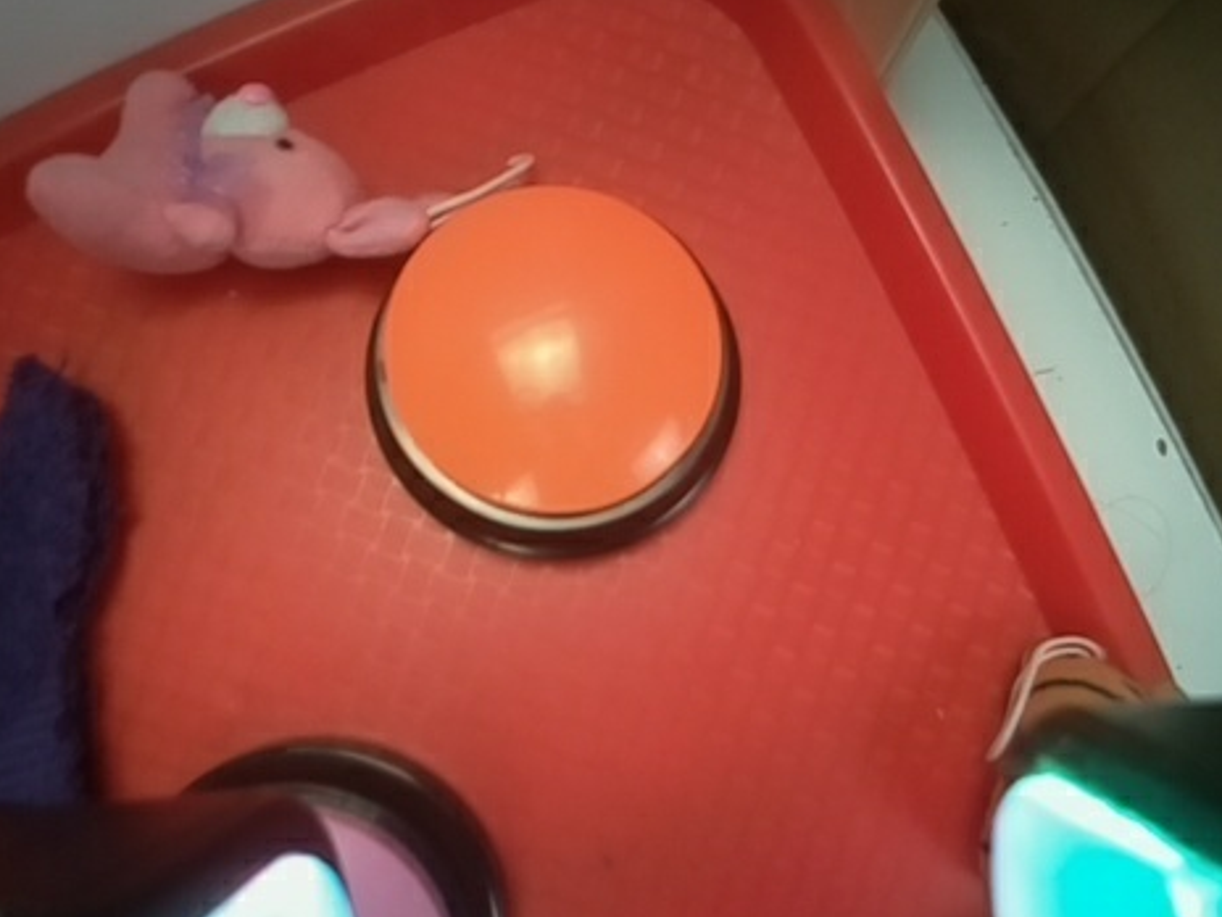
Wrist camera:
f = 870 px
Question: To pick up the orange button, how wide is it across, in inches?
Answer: 2.9

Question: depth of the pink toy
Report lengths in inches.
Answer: 7.0

